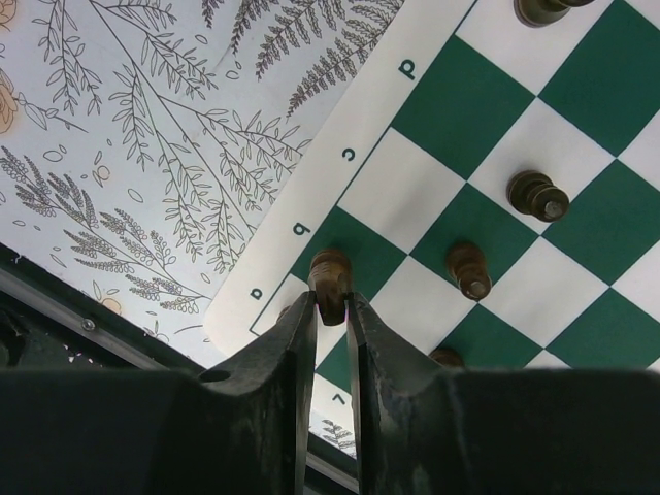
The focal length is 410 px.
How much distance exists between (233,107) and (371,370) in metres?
0.12

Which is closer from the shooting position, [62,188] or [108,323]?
[62,188]

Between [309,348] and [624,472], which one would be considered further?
[309,348]

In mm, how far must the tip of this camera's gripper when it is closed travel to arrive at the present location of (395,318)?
43

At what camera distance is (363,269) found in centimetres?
17.3

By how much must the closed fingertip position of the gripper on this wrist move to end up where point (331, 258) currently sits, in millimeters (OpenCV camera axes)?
(1, -17, 16)

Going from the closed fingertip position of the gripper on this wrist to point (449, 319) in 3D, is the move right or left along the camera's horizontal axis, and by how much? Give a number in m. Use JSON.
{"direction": "right", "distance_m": 0.052}

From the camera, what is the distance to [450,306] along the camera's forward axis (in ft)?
0.57

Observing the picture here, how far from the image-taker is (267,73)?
15.2 cm

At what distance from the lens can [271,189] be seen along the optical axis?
167mm

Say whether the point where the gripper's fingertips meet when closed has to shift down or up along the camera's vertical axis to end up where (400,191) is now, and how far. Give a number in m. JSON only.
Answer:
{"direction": "up", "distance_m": 0.043}

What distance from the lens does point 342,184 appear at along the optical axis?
162 mm

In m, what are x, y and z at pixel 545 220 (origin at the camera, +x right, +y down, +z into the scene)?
(0.070, -0.010, 0.132)

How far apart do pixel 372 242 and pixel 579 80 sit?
0.307 ft

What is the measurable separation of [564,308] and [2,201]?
255mm

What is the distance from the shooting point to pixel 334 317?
14.7 cm

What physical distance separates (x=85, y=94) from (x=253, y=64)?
7.3 centimetres

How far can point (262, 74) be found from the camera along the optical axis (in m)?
0.15

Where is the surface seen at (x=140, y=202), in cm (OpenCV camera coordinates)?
(-8.5, -2.2, 17.7)

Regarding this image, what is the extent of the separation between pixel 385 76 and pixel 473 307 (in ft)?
0.33

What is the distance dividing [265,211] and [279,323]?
71mm

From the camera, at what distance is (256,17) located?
146mm

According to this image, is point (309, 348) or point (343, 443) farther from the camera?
point (343, 443)

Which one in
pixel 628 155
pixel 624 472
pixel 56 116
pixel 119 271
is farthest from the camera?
pixel 119 271

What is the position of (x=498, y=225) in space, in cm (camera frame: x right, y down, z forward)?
(6.5, -1.0, 15.9)

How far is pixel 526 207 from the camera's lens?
14.3cm

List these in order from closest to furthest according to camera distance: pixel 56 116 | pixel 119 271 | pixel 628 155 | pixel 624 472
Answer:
pixel 624 472
pixel 628 155
pixel 56 116
pixel 119 271
